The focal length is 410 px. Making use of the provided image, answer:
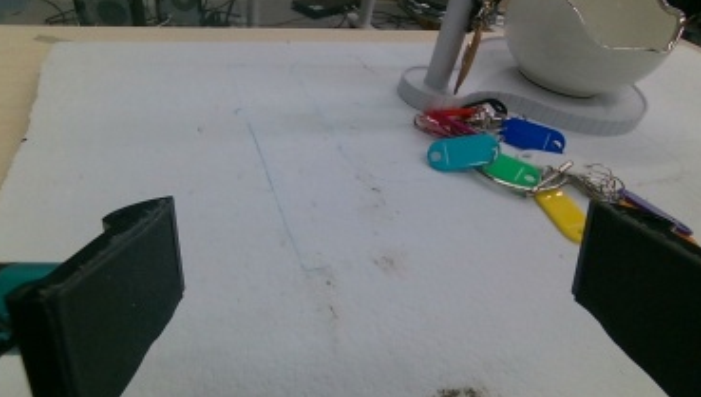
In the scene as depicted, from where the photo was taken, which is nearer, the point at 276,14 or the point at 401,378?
the point at 401,378

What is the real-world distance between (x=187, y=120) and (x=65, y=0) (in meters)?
2.20

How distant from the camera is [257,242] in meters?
0.21

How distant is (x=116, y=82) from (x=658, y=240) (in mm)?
325

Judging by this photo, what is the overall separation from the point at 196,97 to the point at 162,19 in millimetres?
1425

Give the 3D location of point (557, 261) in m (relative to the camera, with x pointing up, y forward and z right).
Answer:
(-0.035, 0.236, 0.116)

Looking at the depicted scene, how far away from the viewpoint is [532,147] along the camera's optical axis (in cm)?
31.4

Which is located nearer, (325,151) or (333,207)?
(333,207)

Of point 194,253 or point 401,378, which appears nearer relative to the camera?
point 401,378

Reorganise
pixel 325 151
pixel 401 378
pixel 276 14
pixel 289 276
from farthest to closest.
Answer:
1. pixel 276 14
2. pixel 325 151
3. pixel 289 276
4. pixel 401 378

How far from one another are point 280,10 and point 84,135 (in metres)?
2.20

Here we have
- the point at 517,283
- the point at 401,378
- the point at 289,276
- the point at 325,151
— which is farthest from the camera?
the point at 325,151

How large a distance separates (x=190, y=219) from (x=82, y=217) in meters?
0.05

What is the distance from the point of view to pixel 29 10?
5.706 ft

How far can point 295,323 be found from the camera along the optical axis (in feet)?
0.59

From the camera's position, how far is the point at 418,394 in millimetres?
168

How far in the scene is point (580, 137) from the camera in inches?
13.64

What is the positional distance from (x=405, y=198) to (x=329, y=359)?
11.3 cm

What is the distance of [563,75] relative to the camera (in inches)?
13.66

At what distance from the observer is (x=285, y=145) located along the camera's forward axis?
0.27 m

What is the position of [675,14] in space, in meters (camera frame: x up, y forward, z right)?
(0.154, 0.349, 0.271)

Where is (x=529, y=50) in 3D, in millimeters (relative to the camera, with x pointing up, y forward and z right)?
(127, 353, 152)

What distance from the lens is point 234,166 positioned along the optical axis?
247 millimetres
